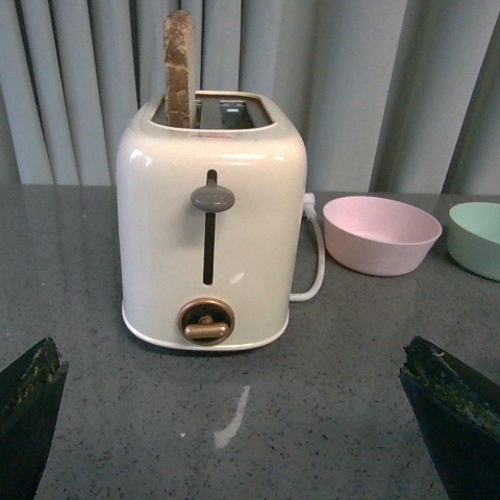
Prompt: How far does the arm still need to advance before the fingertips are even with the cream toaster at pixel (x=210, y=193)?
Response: 12.6 cm

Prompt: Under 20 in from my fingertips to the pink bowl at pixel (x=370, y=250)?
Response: yes

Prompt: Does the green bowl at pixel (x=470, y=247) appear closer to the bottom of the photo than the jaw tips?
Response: no

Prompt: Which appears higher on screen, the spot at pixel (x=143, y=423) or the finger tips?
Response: the finger tips

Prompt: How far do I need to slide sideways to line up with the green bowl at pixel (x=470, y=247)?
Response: 27.0 cm to the right

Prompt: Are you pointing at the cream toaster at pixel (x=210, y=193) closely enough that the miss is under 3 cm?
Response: yes

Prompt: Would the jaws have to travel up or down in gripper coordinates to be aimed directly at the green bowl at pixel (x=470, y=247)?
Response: down

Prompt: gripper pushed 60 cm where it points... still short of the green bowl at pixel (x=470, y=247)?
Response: no

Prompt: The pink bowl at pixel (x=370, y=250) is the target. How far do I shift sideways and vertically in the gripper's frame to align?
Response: 16.3 cm to the right; 12.1 cm down

